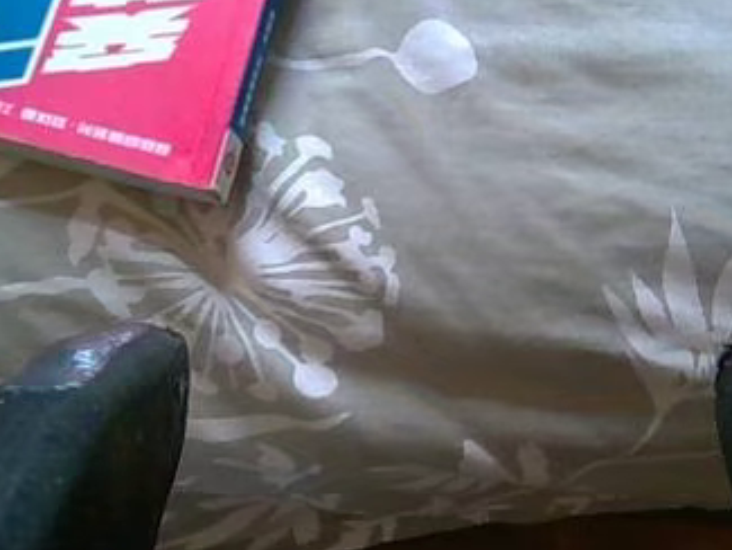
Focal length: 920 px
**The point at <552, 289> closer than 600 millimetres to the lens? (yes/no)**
yes

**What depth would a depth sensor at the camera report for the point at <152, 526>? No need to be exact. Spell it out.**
ninety-two millimetres

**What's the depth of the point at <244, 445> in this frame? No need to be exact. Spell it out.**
two hundred sixty-six millimetres

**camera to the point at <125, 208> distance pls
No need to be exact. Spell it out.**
two hundred forty-six millimetres

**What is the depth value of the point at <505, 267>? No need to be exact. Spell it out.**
two hundred forty-seven millimetres

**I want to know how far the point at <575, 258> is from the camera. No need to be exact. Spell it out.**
two hundred forty-seven millimetres

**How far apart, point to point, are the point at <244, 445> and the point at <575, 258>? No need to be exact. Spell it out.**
one hundred ten millimetres

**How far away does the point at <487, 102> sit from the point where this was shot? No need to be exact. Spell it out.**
two hundred forty-nine millimetres

